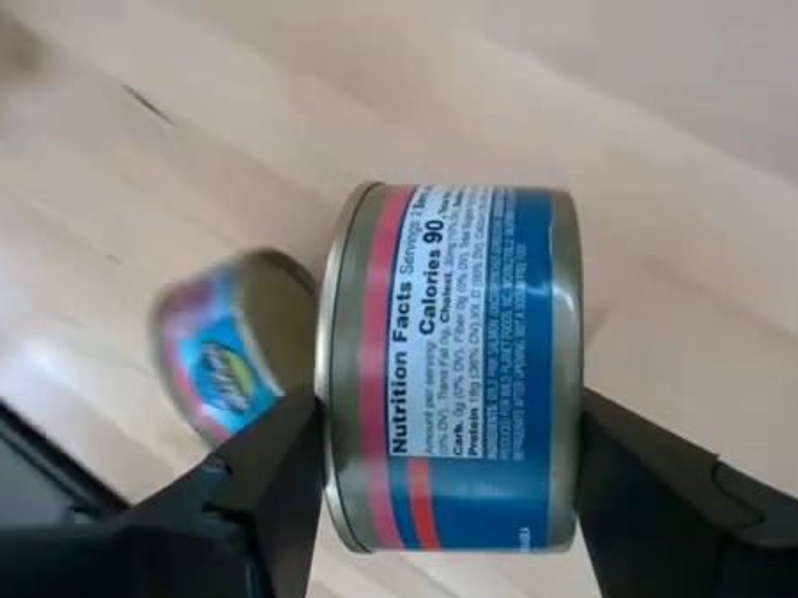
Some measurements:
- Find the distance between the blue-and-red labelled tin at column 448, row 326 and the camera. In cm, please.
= 9.3
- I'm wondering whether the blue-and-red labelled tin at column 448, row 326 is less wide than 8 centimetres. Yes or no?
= yes
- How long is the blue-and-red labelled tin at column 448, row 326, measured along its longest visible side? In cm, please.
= 6.5
